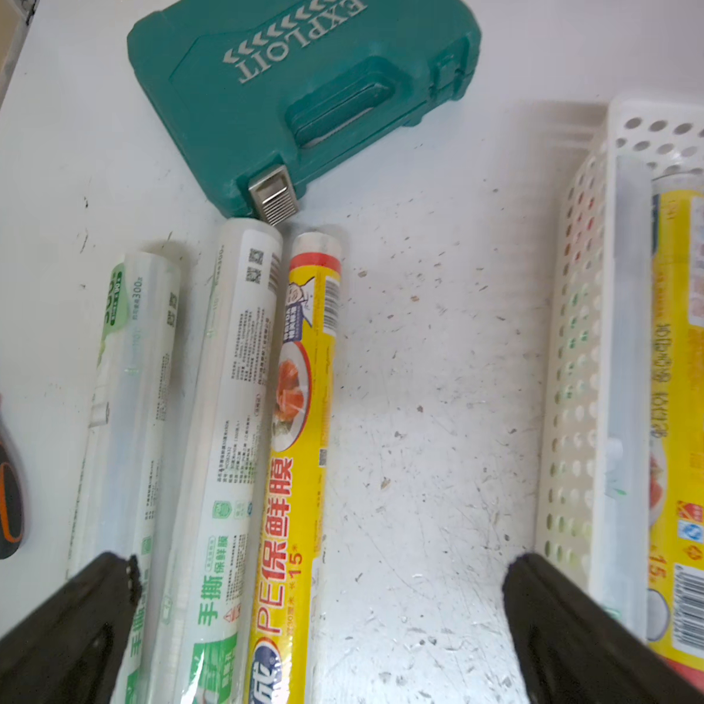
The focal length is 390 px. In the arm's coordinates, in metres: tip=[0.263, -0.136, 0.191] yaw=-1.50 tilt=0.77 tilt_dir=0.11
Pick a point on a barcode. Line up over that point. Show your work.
Barcode: pixel (699, 624)
Spot straight below the gripper: (330, 513)
Gap right in the picture: about 0.198 m
Gap up in the picture: about -0.049 m
Picture right, in the arm's axes = (cos(yaw), sin(yaw)) = (cos(-1.50), sin(-1.50)) = (0.071, -0.997)
Picture up, in the arm's axes = (-sin(yaw), cos(yaw)) = (0.997, 0.071)
Move = gap right * picture right + gap up * picture up = 0.198 * (0.071, -0.997) + (-0.049) * (0.997, 0.071) = (-0.035, -0.201) m
New position = tip + move = (0.263, -0.136) + (-0.035, -0.201) = (0.228, -0.337) m
Length of the move = sqrt((-0.035)^2 + (-0.201)^2) = 0.204 m
Lined up to begin with (within 0.02 m)? 0.204 >= 0.02, so no
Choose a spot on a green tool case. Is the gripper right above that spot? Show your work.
Green tool case: pixel (276, 86)
Spot straight below the gripper: (330, 513)
Gap right in the picture: about -0.038 m
Gap up in the picture: about 0.290 m
Picture right, in the arm's axes = (cos(yaw), sin(yaw)) = (cos(-1.50), sin(-1.50)) = (0.071, -0.997)
Picture up, in the arm's axes = (-sin(yaw), cos(yaw)) = (0.997, 0.071)
Move = gap right * picture right + gap up * picture up = -0.038 * (0.071, -0.997) + 0.290 * (0.997, 0.071) = (0.286, 0.058) m
New position = tip + move = (0.263, -0.136) + (0.286, 0.058) = (0.549, -0.078) m
Length of the move = sqrt(0.286^2 + 0.058^2) = 0.292 m
Lined up (within 0.02 m)? 0.292 >= 0.02, so no
